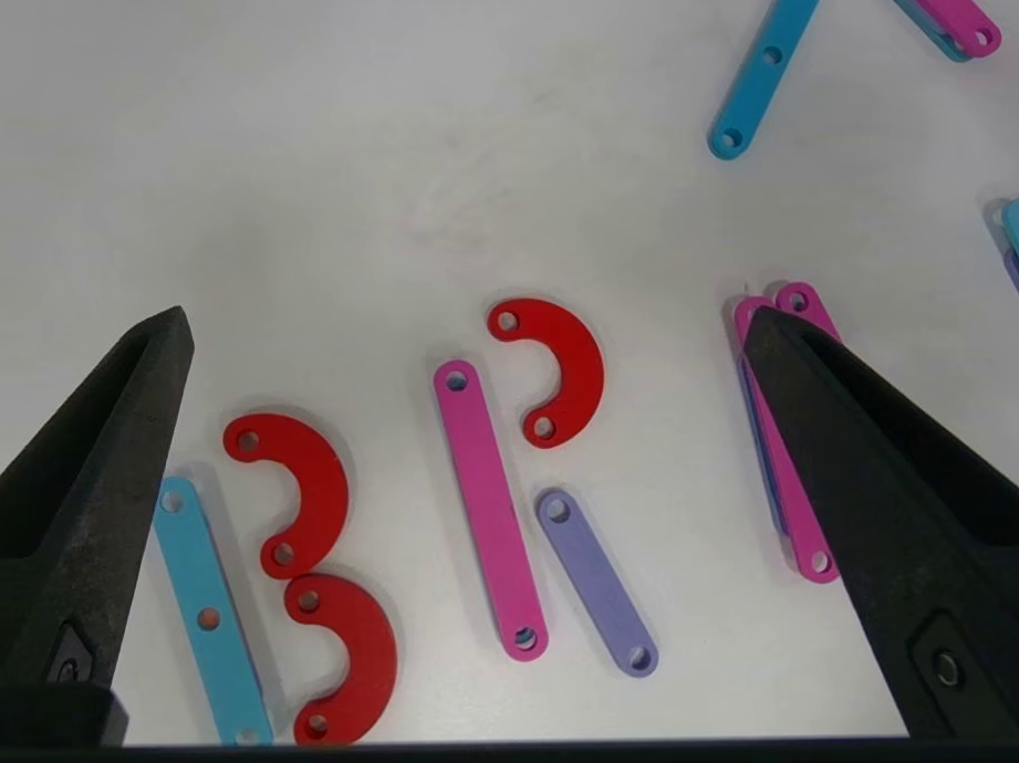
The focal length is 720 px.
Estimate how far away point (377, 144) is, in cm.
33.8
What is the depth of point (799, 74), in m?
0.36
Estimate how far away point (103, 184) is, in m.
0.33
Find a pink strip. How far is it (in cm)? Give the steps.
Position in the image: (482, 482)
Endpoints: (451, 362), (530, 659)
Span in the image = √((530 − 451)² + (659 − 362)²) = 307 px
Actual span ≈ 13.2 cm
Distance = focal length × actual span ÷ span in the image = 720 × 13.2 ÷ 307 = 31.0 cm
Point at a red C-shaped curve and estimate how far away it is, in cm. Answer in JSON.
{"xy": [276, 438], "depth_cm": 30.8}
